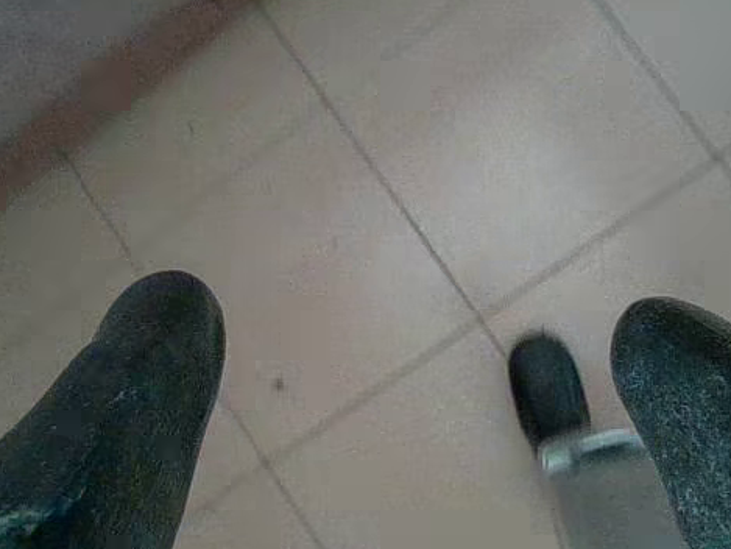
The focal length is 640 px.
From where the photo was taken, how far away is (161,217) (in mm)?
746

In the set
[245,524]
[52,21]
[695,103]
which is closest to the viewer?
[52,21]

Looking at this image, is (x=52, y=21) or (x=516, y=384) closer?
(x=52, y=21)

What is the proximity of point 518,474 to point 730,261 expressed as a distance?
0.306 meters

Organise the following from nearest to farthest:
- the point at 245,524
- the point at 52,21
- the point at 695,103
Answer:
the point at 52,21 → the point at 695,103 → the point at 245,524

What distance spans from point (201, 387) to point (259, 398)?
64.7cm

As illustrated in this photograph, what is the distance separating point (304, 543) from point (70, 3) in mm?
587

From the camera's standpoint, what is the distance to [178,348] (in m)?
0.084

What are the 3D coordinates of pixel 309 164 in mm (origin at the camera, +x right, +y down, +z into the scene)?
(-62, -122, 705)

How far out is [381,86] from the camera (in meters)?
0.686

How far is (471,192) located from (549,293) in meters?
0.135

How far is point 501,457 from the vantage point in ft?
2.166

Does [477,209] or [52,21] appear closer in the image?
[52,21]

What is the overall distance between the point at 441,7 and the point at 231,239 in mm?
344

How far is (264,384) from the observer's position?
2.358 ft

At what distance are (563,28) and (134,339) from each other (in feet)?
2.190

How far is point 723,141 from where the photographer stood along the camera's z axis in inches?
24.31

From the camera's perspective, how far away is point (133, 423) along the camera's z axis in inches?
2.69

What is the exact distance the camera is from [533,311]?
65.5cm

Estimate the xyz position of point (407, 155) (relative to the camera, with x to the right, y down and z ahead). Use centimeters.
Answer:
(4.6, -12.8, 68.2)

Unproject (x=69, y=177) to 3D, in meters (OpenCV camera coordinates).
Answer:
(-0.360, -0.118, 0.776)

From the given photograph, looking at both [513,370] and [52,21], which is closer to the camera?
[52,21]

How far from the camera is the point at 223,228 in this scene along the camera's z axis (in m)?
0.728
